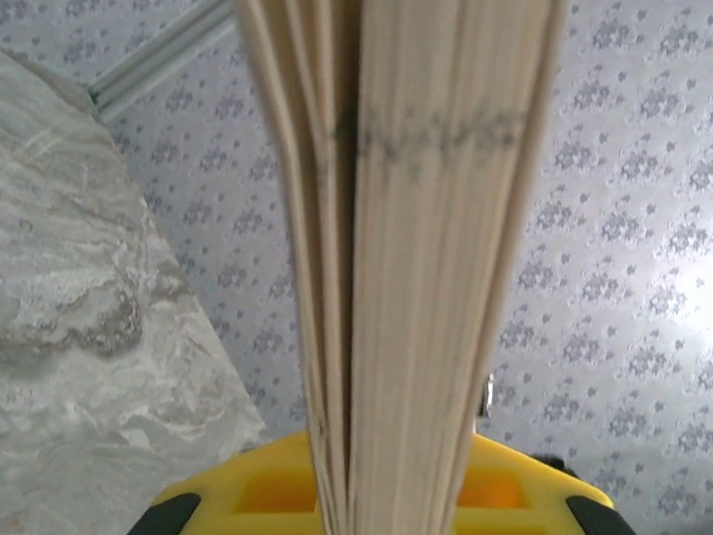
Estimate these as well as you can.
the spot at <60, 229>-the spot at <156, 141> closer to camera ... the spot at <60, 229>
the spot at <139, 89> distance to camera ... 80.3 centimetres
less depth (the spot at <123, 357> vs the spot at <73, 106>) ... the spot at <123, 357>
lens-to-spot at <26, 323> distance ... 43.0 centimetres
3D dist the spot at <73, 106> to the spot at <156, 141> ... 13.2 centimetres
depth reading for the spot at <119, 40> ... 73.6 centimetres
